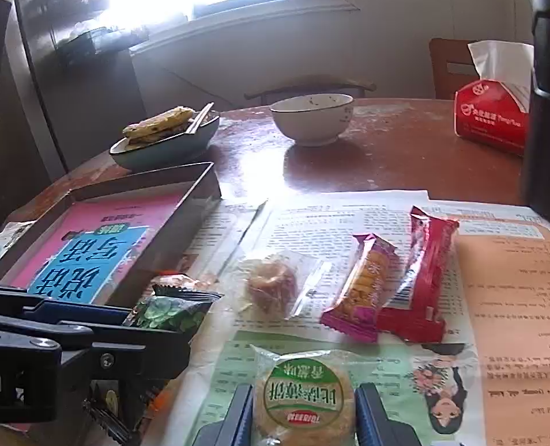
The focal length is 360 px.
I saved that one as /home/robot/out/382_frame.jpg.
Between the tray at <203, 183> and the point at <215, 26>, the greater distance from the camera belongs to the point at <215, 26>.
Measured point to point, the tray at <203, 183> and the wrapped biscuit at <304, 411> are 10.6 in apart.
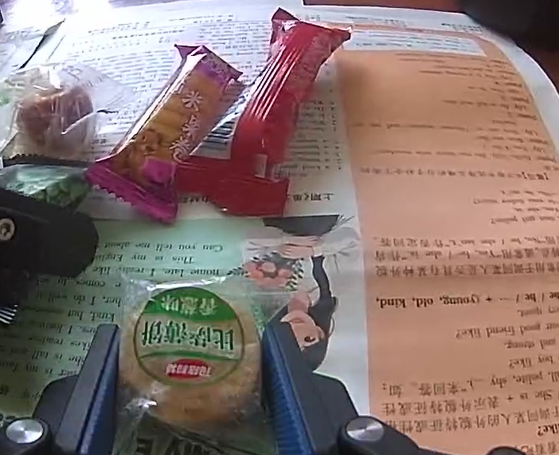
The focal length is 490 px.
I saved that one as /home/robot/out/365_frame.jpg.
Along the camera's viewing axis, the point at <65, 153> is 6.2 in out.
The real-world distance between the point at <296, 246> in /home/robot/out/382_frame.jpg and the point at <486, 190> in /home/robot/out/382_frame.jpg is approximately 8.1 in.
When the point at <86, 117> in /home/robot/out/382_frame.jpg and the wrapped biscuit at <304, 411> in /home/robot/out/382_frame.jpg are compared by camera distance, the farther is the point at <86, 117> in /home/robot/out/382_frame.jpg.
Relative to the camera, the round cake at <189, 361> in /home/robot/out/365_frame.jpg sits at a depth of 4.0 in.
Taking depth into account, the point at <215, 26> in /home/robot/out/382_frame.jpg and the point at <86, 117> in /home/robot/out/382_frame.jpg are 23.3 in apart.
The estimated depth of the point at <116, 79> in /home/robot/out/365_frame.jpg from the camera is 8.7 in.
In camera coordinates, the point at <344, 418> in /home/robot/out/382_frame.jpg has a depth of 3.5 in.
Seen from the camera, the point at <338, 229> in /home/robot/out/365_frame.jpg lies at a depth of 6.2 in.
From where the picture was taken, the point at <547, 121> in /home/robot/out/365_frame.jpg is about 7.8 in away.
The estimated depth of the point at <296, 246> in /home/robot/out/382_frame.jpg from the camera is 10.8 in.
